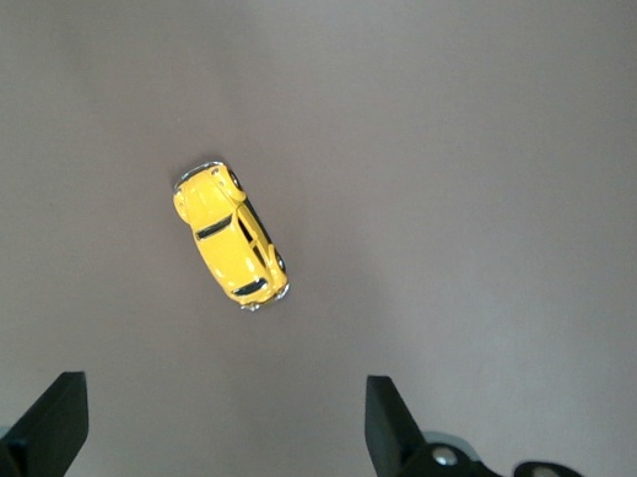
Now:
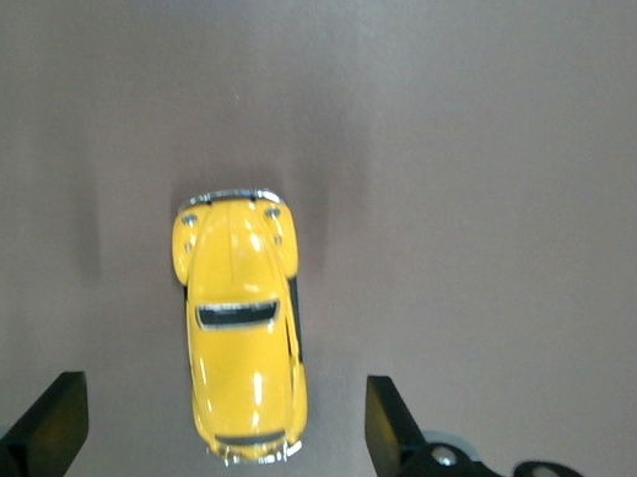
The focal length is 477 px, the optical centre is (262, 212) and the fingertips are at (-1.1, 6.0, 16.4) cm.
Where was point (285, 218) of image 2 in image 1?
[222, 171]
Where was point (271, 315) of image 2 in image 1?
[230, 222]
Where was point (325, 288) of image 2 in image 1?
[271, 199]
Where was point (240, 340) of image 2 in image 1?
[220, 239]
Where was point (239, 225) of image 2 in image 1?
[200, 184]
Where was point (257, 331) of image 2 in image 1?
[226, 231]
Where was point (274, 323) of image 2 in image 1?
[232, 225]
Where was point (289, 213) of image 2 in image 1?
[224, 168]
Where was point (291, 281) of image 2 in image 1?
[244, 202]
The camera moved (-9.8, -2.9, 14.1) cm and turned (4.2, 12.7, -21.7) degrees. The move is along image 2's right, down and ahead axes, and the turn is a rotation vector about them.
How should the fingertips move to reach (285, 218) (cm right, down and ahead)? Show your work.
Match in image 1: (222, 171)
Lens distortion: small
Corrected for the turn = (222, 171) rotated by (-4.2, -12.7, 21.7) degrees = (127, 172)
Parallax in x = 127 − 285 = -158 px
Pixels from centre = 127 − 262 = -135 px
Depth = (focal length × move right − pixels from centre × move ahead) / parallax = (477 × (-9.8) − (-135) × 14.1) / (-158) = (-4674.6 − (-1903.5)) / (-158) = -2771.1 / (-158) = 17.5 cm
Right of the camera = (x − centre x) × depth / focal length = (285 − 262) × 17.5 / 477 = 0.8 cm
Down from the camera = (y − centre y) × depth / focal length = (218 − 212) × 17.5 / 477 = 0.2 cm
From the fingertips = (right, down, depth) − fingertips = (0.8, 0.2, 17.5) − (-1.1, 6.0, 16.4) = (1.9, -5.8, 1.1) cm
Is that point where the fingertips would close? no
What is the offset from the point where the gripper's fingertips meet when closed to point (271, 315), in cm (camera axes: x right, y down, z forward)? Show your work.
Match in image 1: (230, 222)
Lens distortion: small
Corrected for the turn = (230, 222) rotated by (-4.2, -12.7, 21.7) degrees = (114, 224)
Parallax in x = 114 − 271 = -157 px
Pixels from centre = 114 − 262 = -148 px
Depth = (focal length × move right − pixels from centre × move ahead) / parallax = (477 × (-9.8) − (-148) × 14.1) / (-157) = (-4674.6 − (-2086.8)) / (-157) = -2587.8 / (-157) = 16.5 cm
Right of the camera = (x − centre x) × depth / focal length = (271 − 262) × 16.5 / 477 = 0.3 cm
Down from the camera = (y − centre y) × depth / focal length = (315 − 212) × 16.5 / 477 = 3.6 cm
From the fingertips = (right, down, depth) − fingertips = (0.3, 3.6, 16.5) − (-1.1, 6.0, 16.4) = (1.4, -2.4, 0.1) cm
Is that point where the fingertips would close? no
